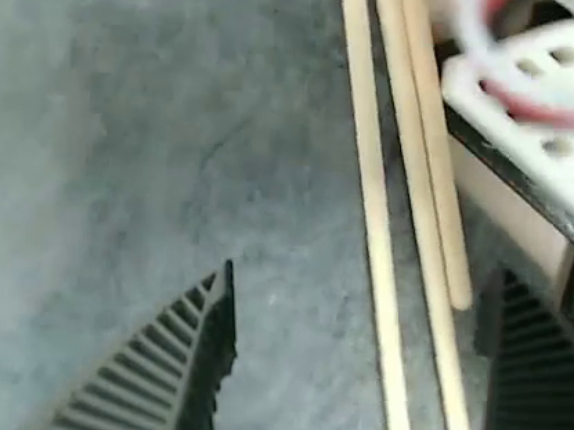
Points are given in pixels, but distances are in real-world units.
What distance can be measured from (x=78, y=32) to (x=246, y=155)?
0.172ft

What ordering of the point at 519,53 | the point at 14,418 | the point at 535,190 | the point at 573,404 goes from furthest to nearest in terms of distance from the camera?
1. the point at 14,418
2. the point at 535,190
3. the point at 519,53
4. the point at 573,404

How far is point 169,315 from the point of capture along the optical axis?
0.360ft

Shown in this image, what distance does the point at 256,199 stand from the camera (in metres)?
0.163

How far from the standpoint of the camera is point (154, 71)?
15.7 cm

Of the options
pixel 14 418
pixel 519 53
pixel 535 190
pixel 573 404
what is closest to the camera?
pixel 573 404

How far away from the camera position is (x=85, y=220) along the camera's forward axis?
16.6 centimetres

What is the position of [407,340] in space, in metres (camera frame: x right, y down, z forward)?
(0.032, 0.033, 0.169)

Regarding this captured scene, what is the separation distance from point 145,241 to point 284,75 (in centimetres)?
5.7

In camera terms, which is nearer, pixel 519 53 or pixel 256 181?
pixel 519 53

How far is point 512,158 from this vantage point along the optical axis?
5.87 inches

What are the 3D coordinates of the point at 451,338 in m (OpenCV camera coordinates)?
(0.043, 0.032, 0.165)

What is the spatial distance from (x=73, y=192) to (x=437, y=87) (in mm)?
97

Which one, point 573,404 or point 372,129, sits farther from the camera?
point 372,129

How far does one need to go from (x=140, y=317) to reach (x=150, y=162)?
0.042 meters

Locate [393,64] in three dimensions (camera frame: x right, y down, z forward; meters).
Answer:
(0.026, -0.037, 0.152)

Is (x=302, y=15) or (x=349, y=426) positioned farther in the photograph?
(x=349, y=426)

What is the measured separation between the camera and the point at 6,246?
168 mm

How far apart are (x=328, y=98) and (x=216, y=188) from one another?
37 millimetres

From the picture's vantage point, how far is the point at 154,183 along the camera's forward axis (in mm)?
163

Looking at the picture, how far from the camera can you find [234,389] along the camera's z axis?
0.570 feet

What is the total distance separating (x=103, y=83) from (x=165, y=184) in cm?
3.0

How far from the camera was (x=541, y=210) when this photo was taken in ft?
0.524
